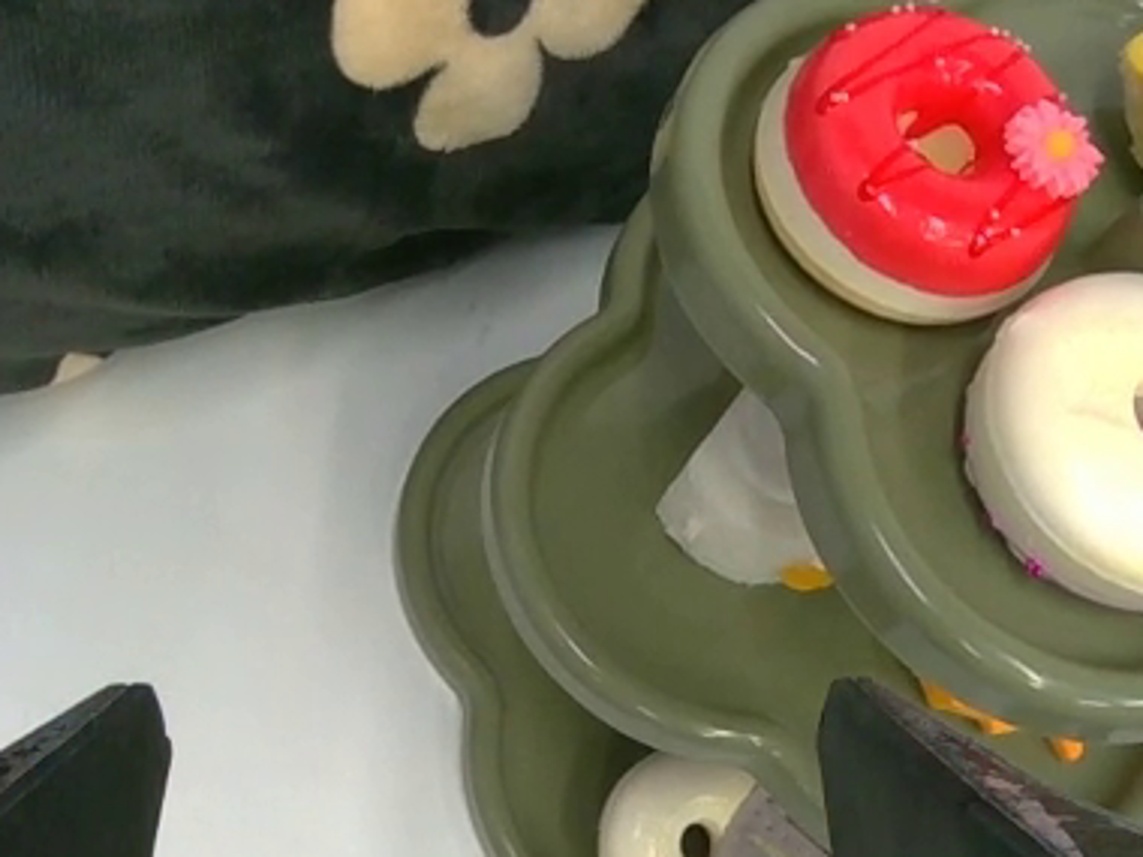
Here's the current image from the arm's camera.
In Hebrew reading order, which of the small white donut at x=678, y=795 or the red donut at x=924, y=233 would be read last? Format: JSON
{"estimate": "the small white donut"}
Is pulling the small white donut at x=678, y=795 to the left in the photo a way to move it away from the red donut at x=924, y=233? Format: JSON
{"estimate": "yes"}
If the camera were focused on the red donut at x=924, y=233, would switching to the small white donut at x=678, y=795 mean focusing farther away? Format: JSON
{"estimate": "yes"}
